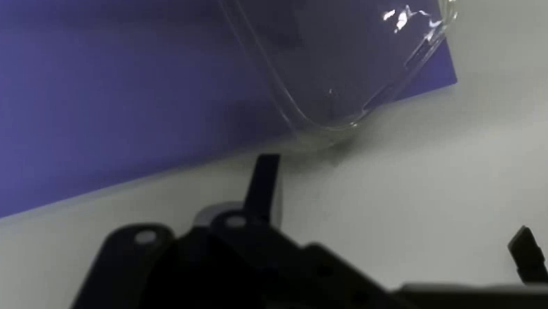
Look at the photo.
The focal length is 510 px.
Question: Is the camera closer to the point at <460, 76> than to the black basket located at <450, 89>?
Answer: black basket not visible

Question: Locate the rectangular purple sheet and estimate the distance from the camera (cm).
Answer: <73, 76>, 25 cm

